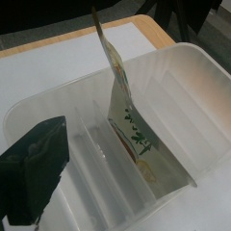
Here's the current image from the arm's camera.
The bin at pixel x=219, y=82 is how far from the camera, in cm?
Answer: 24.1
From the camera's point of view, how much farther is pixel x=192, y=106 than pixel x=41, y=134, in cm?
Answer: 18.4
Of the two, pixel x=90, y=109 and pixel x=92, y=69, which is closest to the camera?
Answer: pixel x=90, y=109
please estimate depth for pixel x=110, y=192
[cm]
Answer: 24.5
